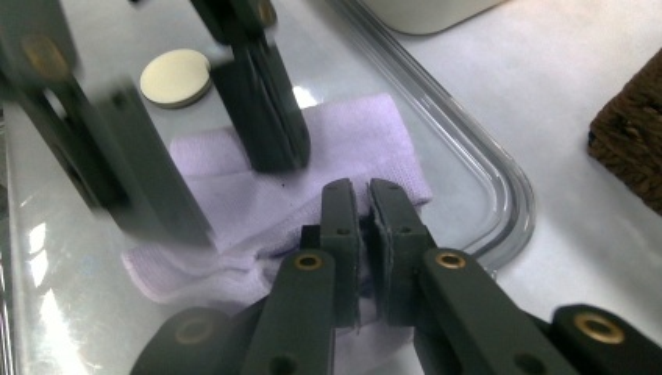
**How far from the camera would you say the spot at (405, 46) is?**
17.1 cm

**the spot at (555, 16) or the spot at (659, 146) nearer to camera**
the spot at (659, 146)

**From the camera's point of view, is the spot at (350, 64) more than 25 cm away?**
no

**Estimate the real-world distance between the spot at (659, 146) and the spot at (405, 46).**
10.9 cm

